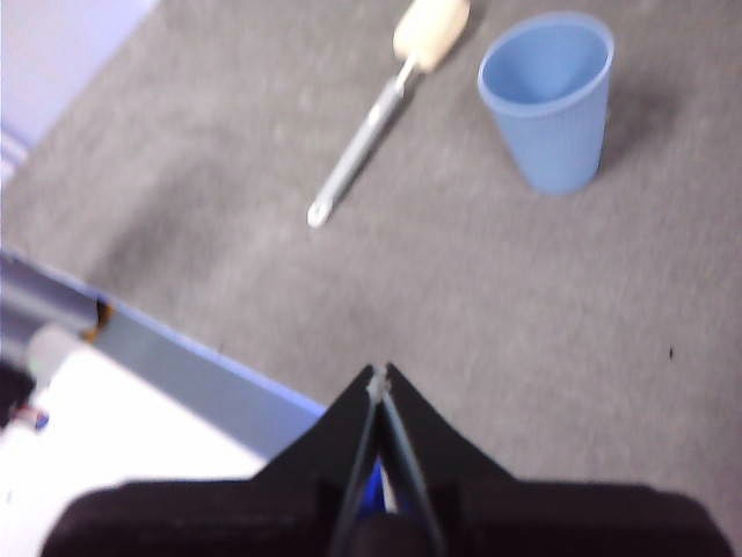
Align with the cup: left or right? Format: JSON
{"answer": "right"}

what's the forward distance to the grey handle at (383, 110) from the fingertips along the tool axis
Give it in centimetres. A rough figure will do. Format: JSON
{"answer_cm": 41}

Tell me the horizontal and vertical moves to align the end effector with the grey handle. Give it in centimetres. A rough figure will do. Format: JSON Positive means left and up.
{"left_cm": 0, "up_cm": 4}

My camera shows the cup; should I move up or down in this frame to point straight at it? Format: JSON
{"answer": "up"}

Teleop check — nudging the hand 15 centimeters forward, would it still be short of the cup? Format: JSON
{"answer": true}

